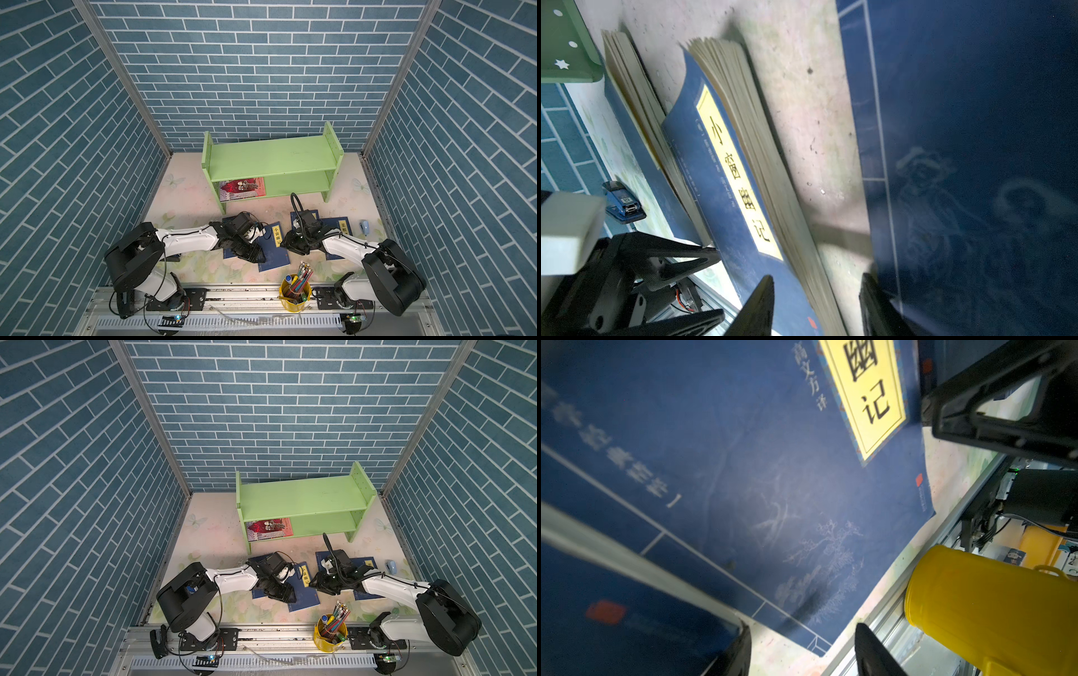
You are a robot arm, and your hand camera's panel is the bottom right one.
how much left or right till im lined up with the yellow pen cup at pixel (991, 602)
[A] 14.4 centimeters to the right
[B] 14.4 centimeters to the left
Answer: A
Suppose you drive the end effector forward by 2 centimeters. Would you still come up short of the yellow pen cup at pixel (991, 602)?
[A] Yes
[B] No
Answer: A
